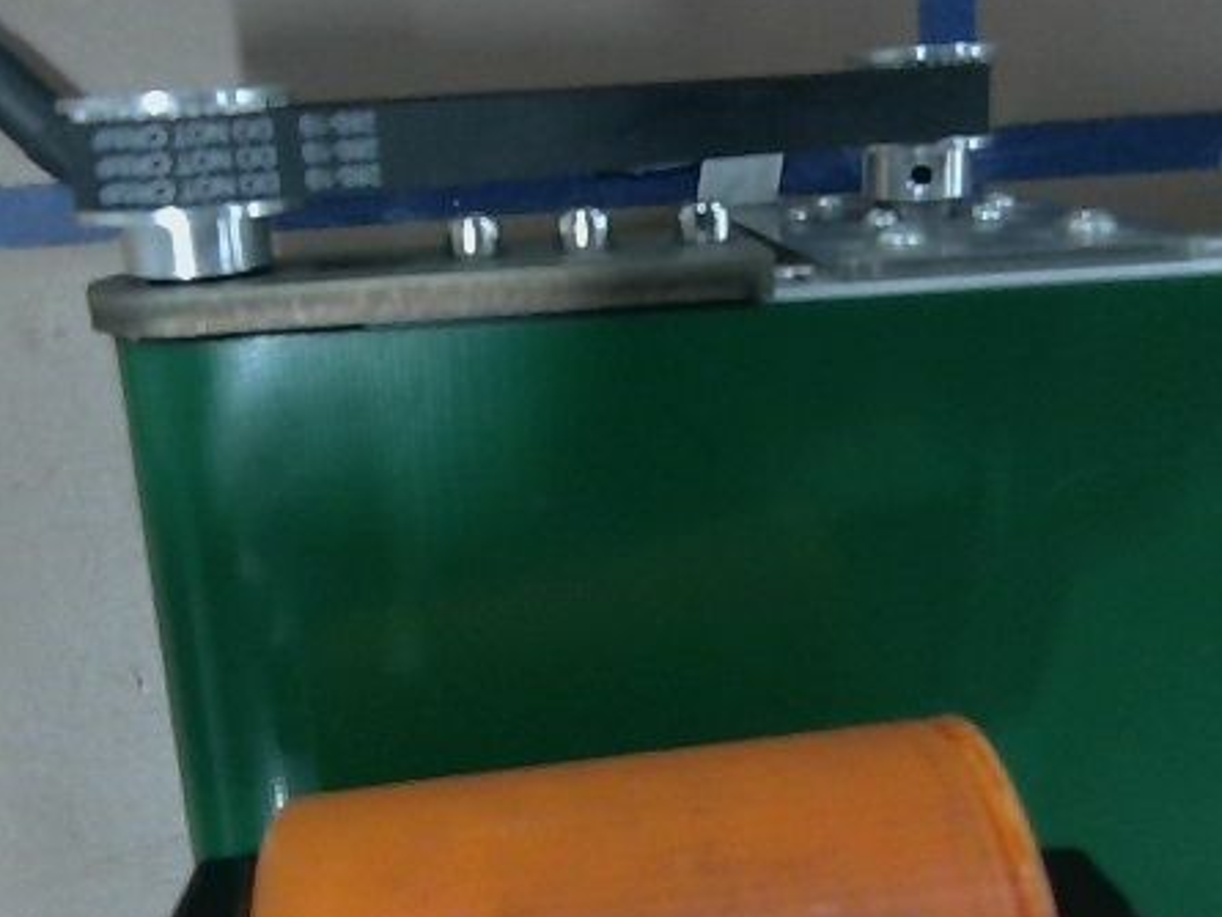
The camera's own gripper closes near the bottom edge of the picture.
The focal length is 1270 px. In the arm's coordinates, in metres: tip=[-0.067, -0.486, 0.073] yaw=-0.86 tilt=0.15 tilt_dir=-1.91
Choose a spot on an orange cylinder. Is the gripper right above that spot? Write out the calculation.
Orange cylinder: at (789, 907)
Going straight down, the gripper lands at: (566, 627)
Offset right in the picture ≈ 0.011 m
Offset up in the picture ≈ 0.018 m (measured parallel to the ground, though from here the point appears below the landing spot)
Picture right, in the arm's axes = (cos(yaw), sin(yaw)) = (cos(-0.86), sin(-0.86)) = (0.652, -0.758)
Picture up, in the arm's axes = (-sin(yaw), cos(yaw)) = (0.758, 0.652)
Move = offset right · picture right + offset up · picture up = 0.011 · (0.652, -0.758) + 0.018 · (0.758, 0.652) = (0.021, 0.003) m
New position = tip + move = (-0.067, -0.486) + (0.021, 0.003) = (-0.046, -0.483) m
Length of the move = √(0.021² + 0.003²) = 0.021 m
Lined up (within 0.02 m)? 0.021 ≥ 0.02, so no
